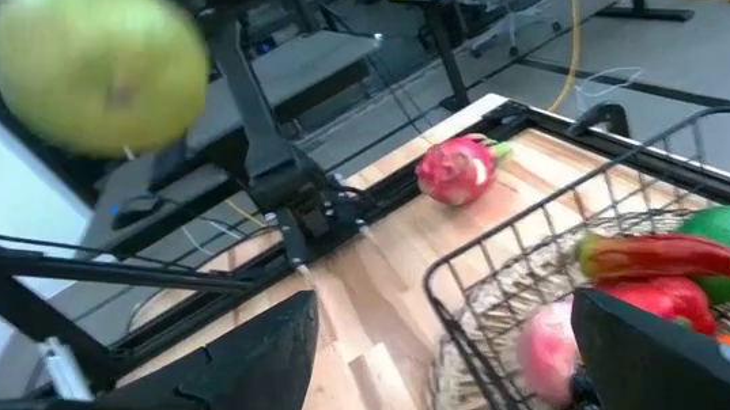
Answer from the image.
If a zoomed-in crop is centered on the green fruit at (x=727, y=230) and I want it on the pink fruit at (x=551, y=353) instead, which way do I slide the crop, left or right? -> left
When shrinking the frame from the right edge only, which survives the crop longest, the pink fruit at (x=551, y=353) or the green fruit at (x=727, y=230)? -> the pink fruit
Which side edge of the image, left or right, would the red pepper at (x=659, y=258) reach first if pushed sideways along the shortest route out? -> right
If a tool sits on the left side of the red pepper at (x=659, y=258) in the camera's view and pushes it sideways, will the red pepper at (x=659, y=258) move away from the gripper? -> yes
